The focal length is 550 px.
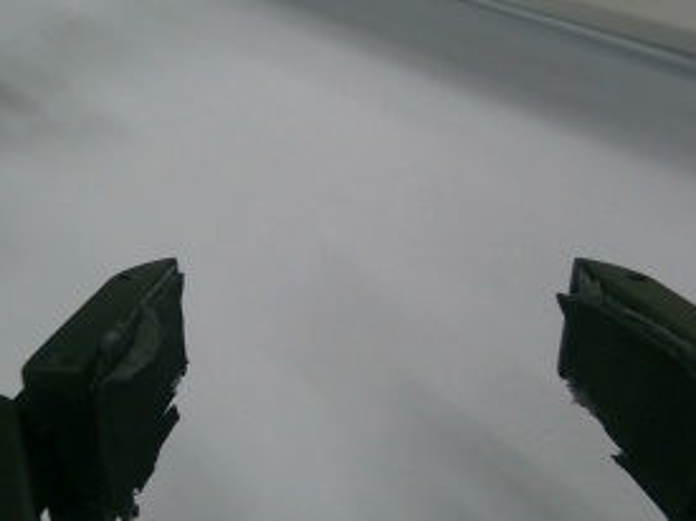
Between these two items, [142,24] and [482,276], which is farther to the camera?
[142,24]

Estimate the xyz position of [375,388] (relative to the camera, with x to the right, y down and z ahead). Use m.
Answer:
(0.008, 0.039, 0.169)

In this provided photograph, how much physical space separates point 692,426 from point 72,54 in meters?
0.355

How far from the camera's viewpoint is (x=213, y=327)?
0.194m

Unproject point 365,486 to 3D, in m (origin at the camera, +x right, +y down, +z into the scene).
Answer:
(0.005, 0.064, 0.154)

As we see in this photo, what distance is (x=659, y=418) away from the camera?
0.249ft

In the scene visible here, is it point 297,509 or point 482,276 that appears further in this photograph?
point 482,276

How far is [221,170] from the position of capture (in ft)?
0.781

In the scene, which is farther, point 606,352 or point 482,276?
point 482,276

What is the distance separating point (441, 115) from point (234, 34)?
13.5 centimetres

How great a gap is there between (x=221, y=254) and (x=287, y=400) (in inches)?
2.68

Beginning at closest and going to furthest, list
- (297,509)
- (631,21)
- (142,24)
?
(297,509)
(631,21)
(142,24)

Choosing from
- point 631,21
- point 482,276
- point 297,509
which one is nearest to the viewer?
point 297,509

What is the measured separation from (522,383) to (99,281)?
0.163 meters

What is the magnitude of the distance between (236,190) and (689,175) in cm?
16.6

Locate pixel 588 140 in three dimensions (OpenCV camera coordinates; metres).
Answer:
(0.087, -0.044, 0.203)

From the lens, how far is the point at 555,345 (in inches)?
6.49

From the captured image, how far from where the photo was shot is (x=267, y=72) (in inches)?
10.63

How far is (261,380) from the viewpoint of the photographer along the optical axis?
17.9cm

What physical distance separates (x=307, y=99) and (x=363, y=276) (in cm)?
10.2

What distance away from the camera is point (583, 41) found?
0.756 ft

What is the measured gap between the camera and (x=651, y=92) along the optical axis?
0.209 meters

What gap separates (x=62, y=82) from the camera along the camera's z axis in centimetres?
30.7
